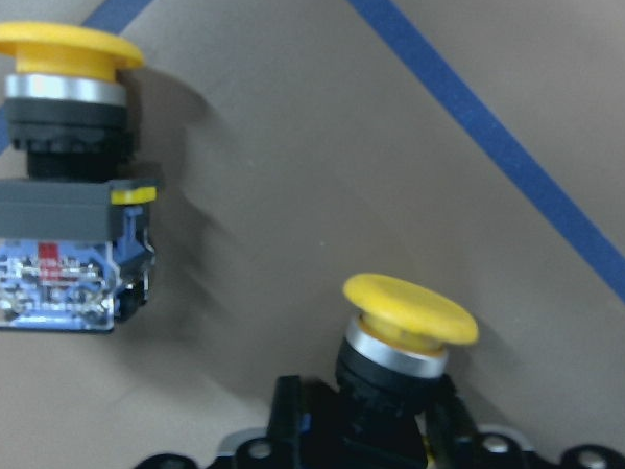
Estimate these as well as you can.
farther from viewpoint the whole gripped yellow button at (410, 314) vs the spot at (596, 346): The spot at (596, 346).
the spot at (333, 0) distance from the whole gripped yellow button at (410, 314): 10 cm.
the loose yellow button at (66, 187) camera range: 13 cm.
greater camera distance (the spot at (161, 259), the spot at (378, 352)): The spot at (161, 259).
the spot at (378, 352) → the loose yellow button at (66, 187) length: 9 cm.
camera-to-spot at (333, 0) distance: 15 cm.
